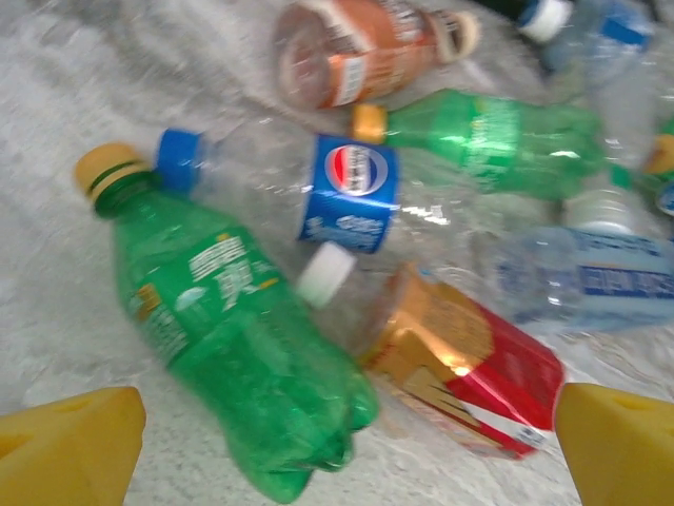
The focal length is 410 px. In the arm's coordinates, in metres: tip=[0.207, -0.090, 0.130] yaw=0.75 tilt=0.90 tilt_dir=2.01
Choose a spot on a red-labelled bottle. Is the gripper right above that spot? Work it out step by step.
Red-labelled bottle: at (469, 373)
Spot straight below the gripper: (287, 414)
Gap right in the picture ≈ 0.077 m
Gap up in the picture ≈ 0.017 m
Picture right, in the arm's axes = (cos(yaw), sin(yaw)) = (cos(0.75), sin(0.75)) = (0.732, 0.682)
Picture up, in the arm's axes = (-sin(yaw), cos(yaw)) = (-0.682, 0.732)
Move = gap right * picture right + gap up * picture up = 0.077 * (0.732, 0.682) + 0.017 * (-0.682, 0.732) = (0.045, 0.065) m
Goal = tip + move = (0.207, -0.090) + (0.045, 0.065) = (0.252, -0.025) m
Length of the move = sqrt(0.045^2 + 0.065^2) = 0.079 m
Lined up (within 0.02 m)? 0.079 >= 0.02, so no
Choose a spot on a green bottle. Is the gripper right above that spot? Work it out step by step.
Green bottle: at (233, 337)
Spot straight below the gripper: (287, 414)
Gap right in the picture ≈ -0.021 m
Gap up in the picture ≈ 0.025 m
Picture right, in the arm's axes = (cos(yaw), sin(yaw)) = (cos(0.75), sin(0.75)) = (0.732, 0.682)
Picture up, in the arm's axes = (-sin(yaw), cos(yaw)) = (-0.682, 0.732)
Move = gap right * picture right + gap up * picture up = -0.021 * (0.732, 0.682) + 0.025 * (-0.682, 0.732) = (-0.032, 0.004) m
Goal = tip + move = (0.207, -0.090) + (-0.032, 0.004) = (0.175, -0.086) m
Length of the move = sqrt((-0.032)^2 + 0.004^2) = 0.032 m
Lined up (within 0.02 m)? 0.032 >= 0.02, so no
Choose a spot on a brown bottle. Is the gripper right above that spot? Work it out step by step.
Brown bottle: at (369, 47)
Spot straight below the gripper: (287, 414)
Gap right in the picture ≈ 0.034 m
Gap up in the picture ≈ 0.185 m
Picture right, in the arm's axes = (cos(yaw), sin(yaw)) = (cos(0.75), sin(0.75)) = (0.732, 0.682)
Picture up, in the arm's axes = (-sin(yaw), cos(yaw)) = (-0.682, 0.732)
Move = gap right * picture right + gap up * picture up = 0.034 * (0.732, 0.682) + 0.185 * (-0.682, 0.732) = (-0.101, 0.159) m
Goal = tip + move = (0.207, -0.090) + (-0.101, 0.159) = (0.106, 0.069) m
Length of the move = sqrt((-0.101)^2 + 0.159^2) = 0.188 m
Lined up (within 0.02 m)? 0.188 >= 0.02, so no
